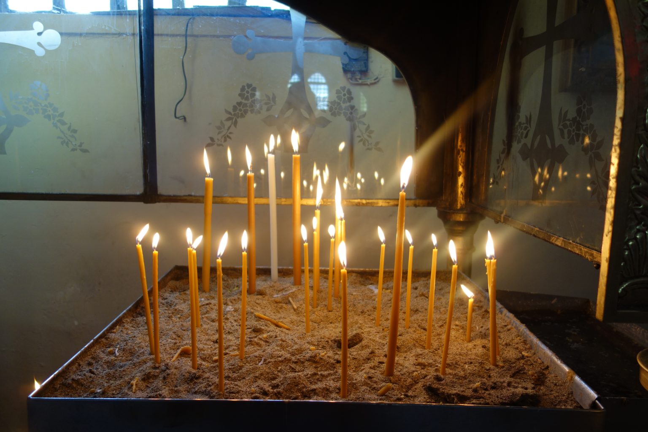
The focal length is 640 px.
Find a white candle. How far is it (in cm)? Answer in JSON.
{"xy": [273, 209], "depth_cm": 99.3}
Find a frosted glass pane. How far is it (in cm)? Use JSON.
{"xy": [275, 106], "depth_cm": 106.3}
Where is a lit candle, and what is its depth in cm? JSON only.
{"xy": [398, 268], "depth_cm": 68.5}
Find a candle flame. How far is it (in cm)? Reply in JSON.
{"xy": [338, 201], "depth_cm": 81.3}
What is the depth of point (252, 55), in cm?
105.4
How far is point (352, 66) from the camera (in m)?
1.059
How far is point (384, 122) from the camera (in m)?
1.065
